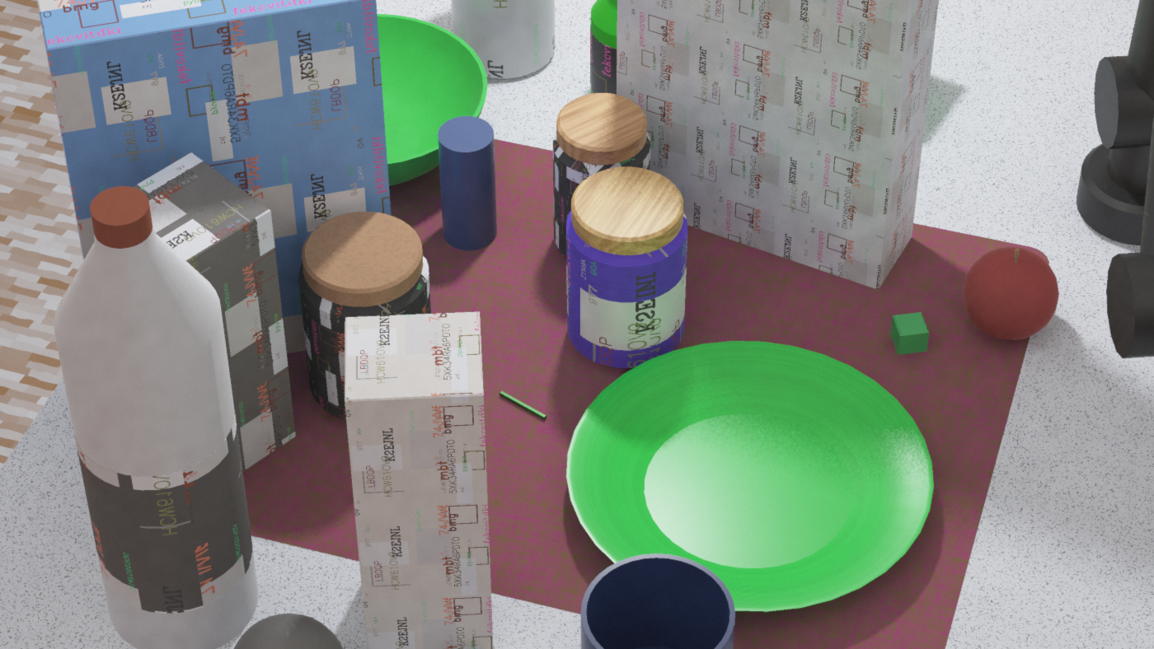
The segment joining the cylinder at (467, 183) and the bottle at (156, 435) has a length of 0.4 m.
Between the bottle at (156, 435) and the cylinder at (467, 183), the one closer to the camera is the bottle.
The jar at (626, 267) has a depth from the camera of 1.7 m.
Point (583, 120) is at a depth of 1.7 m.
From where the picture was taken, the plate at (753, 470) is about 1.7 m away.
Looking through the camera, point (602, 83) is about 1.9 m away.
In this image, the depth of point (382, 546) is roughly 1.5 m.
